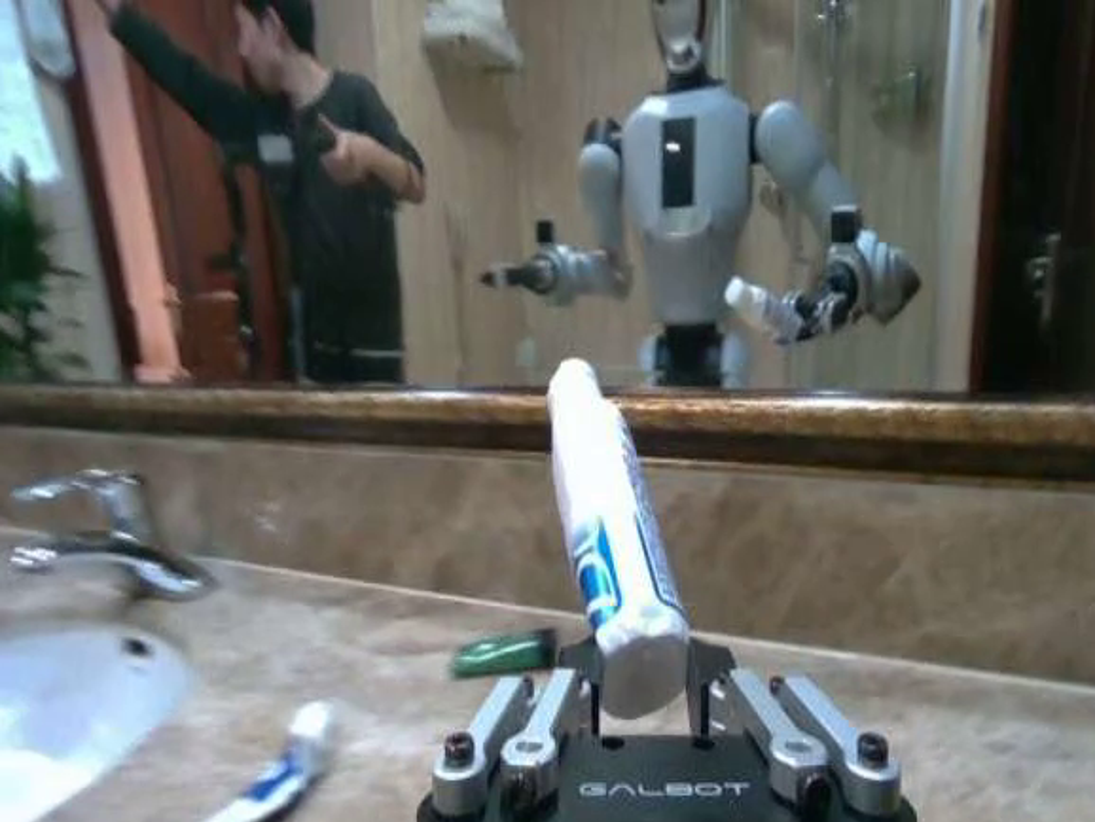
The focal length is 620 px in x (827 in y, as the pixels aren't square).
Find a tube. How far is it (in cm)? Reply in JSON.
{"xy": [610, 552], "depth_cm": 21.7}
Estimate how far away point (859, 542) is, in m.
0.536
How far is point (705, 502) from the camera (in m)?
0.574
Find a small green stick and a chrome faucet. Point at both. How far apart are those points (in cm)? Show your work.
Small green stick: pixel (502, 656), depth ~ 56.4 cm
Chrome faucet: pixel (105, 538), depth ~ 68.7 cm
Gap in the image plane ~ 47.4 cm
Depth gap = 68.7 - 56.4 = 12.3 cm
Total distance = sqrt(gap in the image plane**2 + depth gap**2) = sqrt(47.4**2 + 12.3**2) = 49.0 cm
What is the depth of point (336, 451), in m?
0.709
